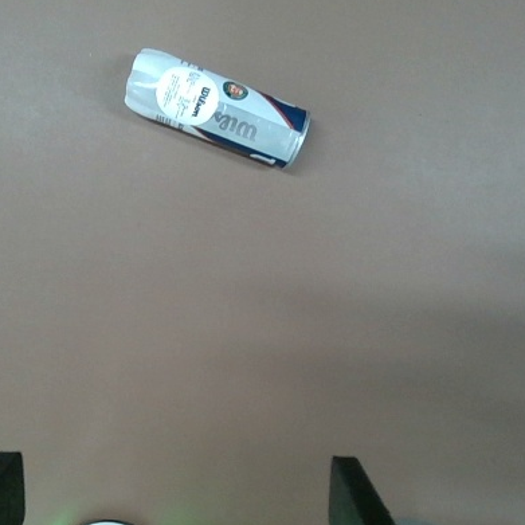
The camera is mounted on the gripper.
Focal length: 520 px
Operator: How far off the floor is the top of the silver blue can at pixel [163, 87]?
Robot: It reaches 7.5 cm.
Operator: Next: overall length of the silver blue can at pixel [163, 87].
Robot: That's around 21.1 cm.
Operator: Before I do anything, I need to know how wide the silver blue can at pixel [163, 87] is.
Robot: Best guess: 7.3 cm.
